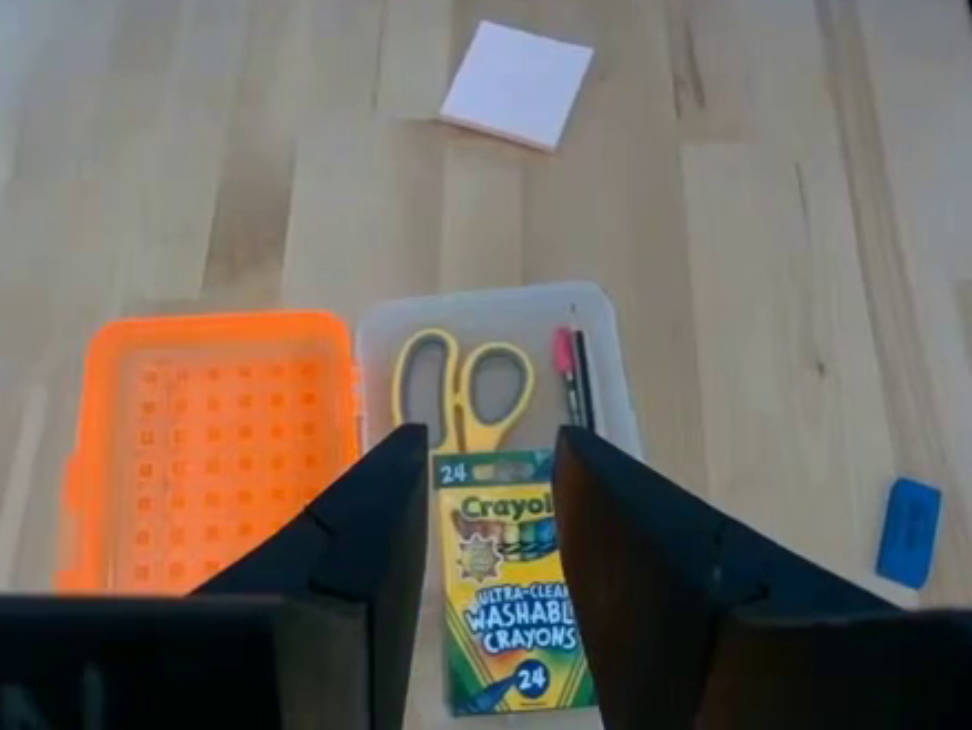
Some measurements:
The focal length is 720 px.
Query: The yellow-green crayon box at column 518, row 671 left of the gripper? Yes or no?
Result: No
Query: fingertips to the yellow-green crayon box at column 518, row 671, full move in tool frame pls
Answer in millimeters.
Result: Right: 28mm / down: 184mm / forward: 144mm
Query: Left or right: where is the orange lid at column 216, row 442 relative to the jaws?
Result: Left
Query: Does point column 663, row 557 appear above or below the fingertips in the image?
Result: Below
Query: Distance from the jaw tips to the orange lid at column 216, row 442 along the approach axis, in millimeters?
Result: 240mm
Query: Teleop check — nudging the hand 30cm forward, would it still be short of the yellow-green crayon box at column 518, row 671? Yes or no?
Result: No
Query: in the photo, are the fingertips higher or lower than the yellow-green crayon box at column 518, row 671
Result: Higher
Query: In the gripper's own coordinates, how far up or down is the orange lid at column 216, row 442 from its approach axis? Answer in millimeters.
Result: Down: 126mm
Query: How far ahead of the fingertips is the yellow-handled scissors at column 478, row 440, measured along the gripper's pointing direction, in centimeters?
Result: 23.1cm
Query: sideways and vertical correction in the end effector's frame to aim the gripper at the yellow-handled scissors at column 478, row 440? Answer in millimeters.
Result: Right: 14mm / down: 119mm
